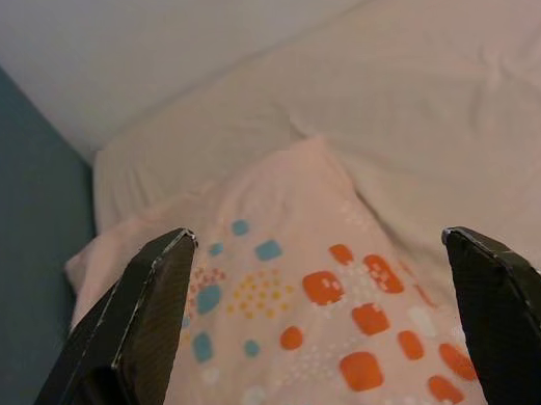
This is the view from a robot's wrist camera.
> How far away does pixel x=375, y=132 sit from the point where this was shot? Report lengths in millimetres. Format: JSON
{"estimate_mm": 652}
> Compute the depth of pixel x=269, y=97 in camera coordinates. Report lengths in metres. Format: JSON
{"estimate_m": 0.796}
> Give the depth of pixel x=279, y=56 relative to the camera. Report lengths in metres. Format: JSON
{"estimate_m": 0.849}
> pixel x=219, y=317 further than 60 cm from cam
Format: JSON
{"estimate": false}
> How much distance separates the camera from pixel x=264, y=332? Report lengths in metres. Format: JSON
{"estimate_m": 0.355}
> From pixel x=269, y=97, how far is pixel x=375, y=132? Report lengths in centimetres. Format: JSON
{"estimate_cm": 23.5}
